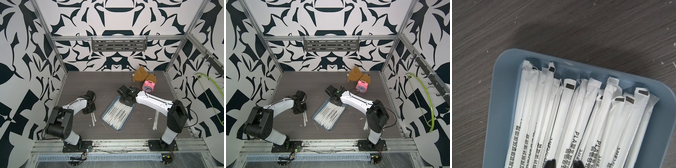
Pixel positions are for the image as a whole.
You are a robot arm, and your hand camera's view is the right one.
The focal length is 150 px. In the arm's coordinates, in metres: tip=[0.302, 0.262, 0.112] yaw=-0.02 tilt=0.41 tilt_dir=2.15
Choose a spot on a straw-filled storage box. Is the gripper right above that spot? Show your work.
Straw-filled storage box: pixel (662, 131)
Where the gripper would land: (587, 116)
Offset right in the image: about 0.076 m
Offset up in the image: about -0.003 m
Image right, in the arm's axes = (cos(yaw), sin(yaw)) = (cos(-0.02), sin(-0.02)) = (1.000, -0.020)
Image up, in the arm's axes = (-sin(yaw), cos(yaw)) = (0.020, 1.000)
Move = offset right * image right + offset up * image up = 0.076 * (1.000, -0.020) + (-0.003) * (0.020, 1.000) = (0.076, -0.005) m
New position = tip + move = (0.302, 0.262) + (0.076, -0.005) = (0.378, 0.257) m
Length of the move = sqrt(0.076^2 + (-0.005)^2) = 0.076 m
Lined up (within 0.02 m)? 0.076 >= 0.02, so no
